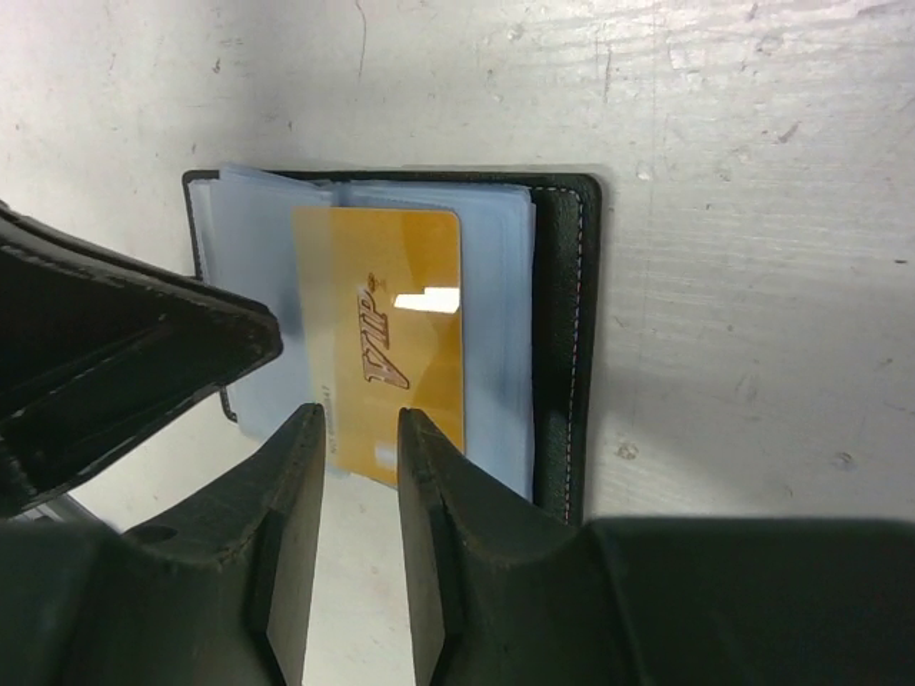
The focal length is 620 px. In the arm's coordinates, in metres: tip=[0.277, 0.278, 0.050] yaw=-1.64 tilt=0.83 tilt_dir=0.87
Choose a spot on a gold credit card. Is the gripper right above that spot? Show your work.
Gold credit card: pixel (378, 326)
Where the gripper would land: (435, 372)
Offset right in the picture ≈ -0.021 m
Offset up in the picture ≈ 0.009 m
Picture right, in the arm's axes = (cos(yaw), sin(yaw)) = (cos(-1.64), sin(-1.64)) = (-0.069, -0.998)
Picture up, in the arm's axes = (-sin(yaw), cos(yaw)) = (0.998, -0.069)
Move = offset right × picture right + offset up × picture up = -0.021 × (-0.069, -0.998) + 0.009 × (0.998, -0.069) = (0.010, 0.020) m
Target = tip + move = (0.277, 0.278) + (0.010, 0.020) = (0.287, 0.298) m
Distance to move = √(0.010² + 0.020²) = 0.022 m
Lined up (within 0.02 m)? 0.022 ≥ 0.02, so no
